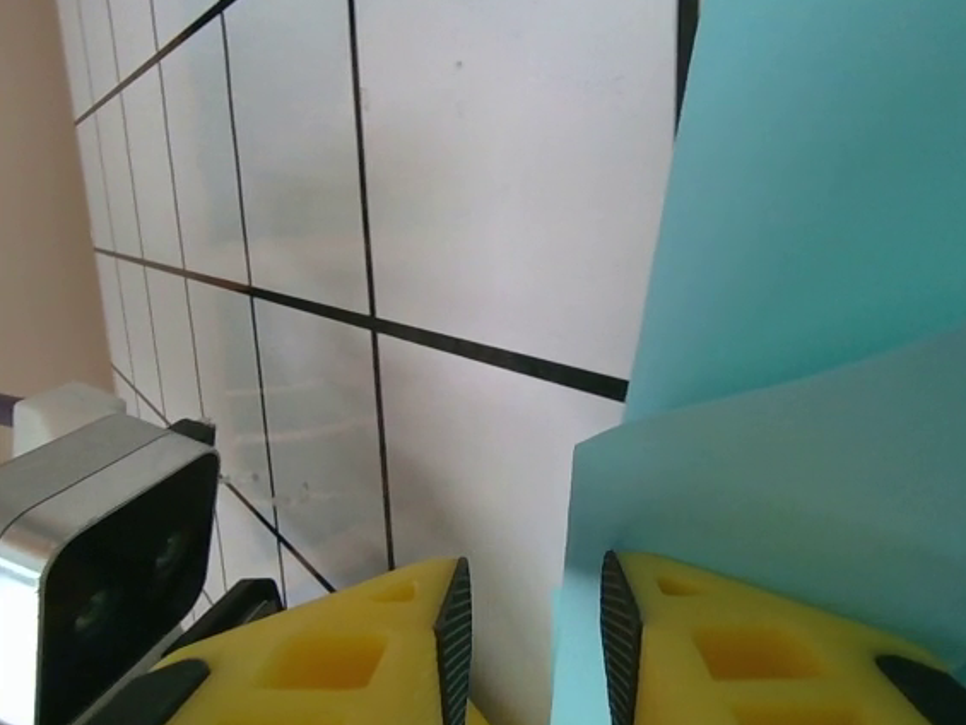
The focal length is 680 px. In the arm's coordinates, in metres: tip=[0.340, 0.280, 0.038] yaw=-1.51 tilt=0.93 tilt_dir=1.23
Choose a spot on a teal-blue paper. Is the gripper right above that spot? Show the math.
Teal-blue paper: pixel (871, 187)
Where the gripper would land: (608, 559)
Error right in the picture: about 0.033 m
Error up in the picture: about 0.052 m
Picture right, in the arm's axes = (cos(yaw), sin(yaw)) = (cos(-1.51), sin(-1.51)) = (0.061, -0.998)
Picture up, in the arm's axes = (-sin(yaw), cos(yaw)) = (0.998, 0.061)
Move = error right * picture right + error up * picture up = 0.033 * (0.061, -0.998) + 0.052 * (0.998, 0.061) = (0.054, -0.030) m
Target = tip + move = (0.340, 0.280) + (0.054, -0.030) = (0.394, 0.250) m
Length of the move = sqrt(0.054^2 + (-0.030)^2) = 0.062 m
Lined up (within 0.02 m)? 0.062 >= 0.02, so no
